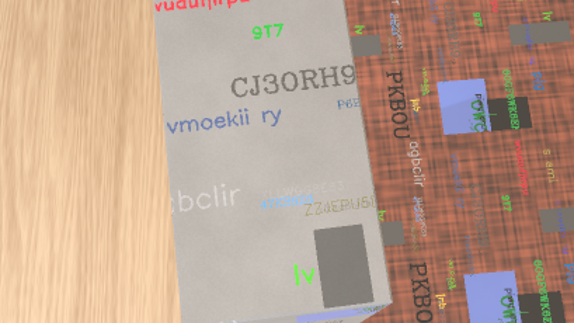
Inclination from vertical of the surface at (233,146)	90°
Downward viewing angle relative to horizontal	72°
